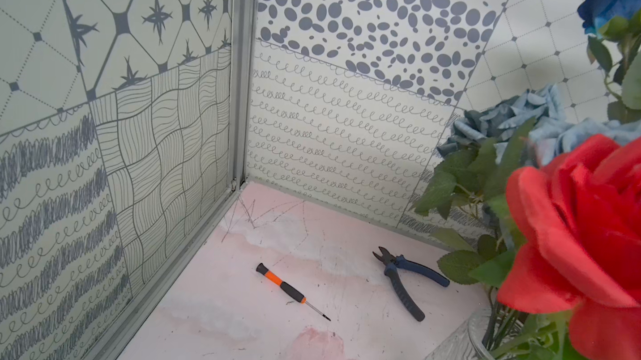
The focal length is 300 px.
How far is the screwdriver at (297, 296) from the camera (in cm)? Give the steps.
Actual span: about 14.3 cm
Edge pixels: (258, 266), (330, 321)
Span in the image = sqrt((330 - 258)^2 + (321 - 266)^2) = 91 px
Depth = focal length * actual span / span in the image = 300 * 14.3 / 91 = 47.1 cm
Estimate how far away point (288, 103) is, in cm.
60.1
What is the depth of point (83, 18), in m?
0.261
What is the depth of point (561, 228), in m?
0.100
